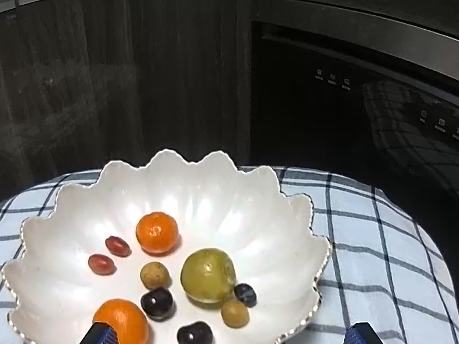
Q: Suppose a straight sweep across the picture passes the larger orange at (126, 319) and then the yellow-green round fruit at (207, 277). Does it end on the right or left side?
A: Right.
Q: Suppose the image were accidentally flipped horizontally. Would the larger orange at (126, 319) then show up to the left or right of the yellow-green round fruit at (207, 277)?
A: Right.
